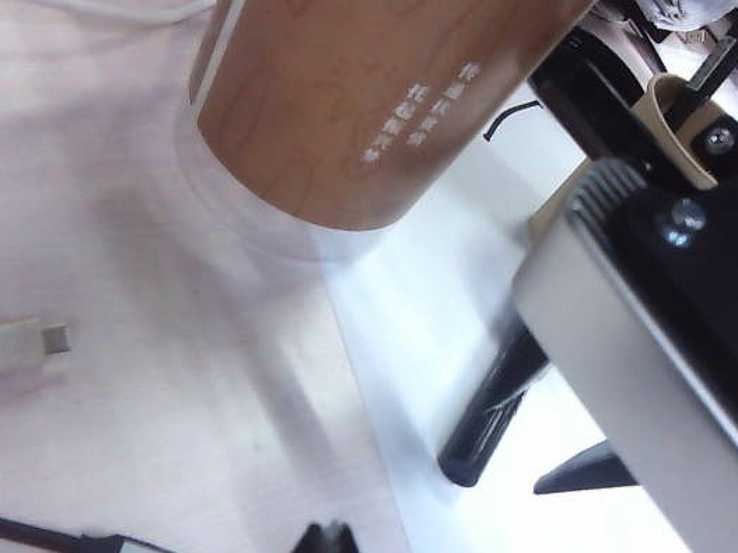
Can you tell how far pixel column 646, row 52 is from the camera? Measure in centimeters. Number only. 56.3
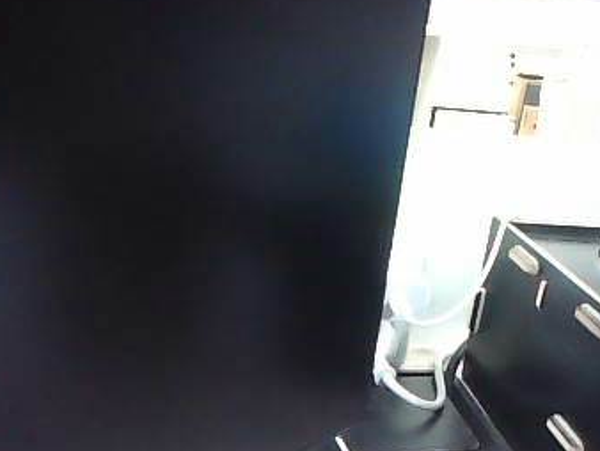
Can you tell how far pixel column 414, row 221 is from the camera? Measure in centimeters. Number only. 53.1
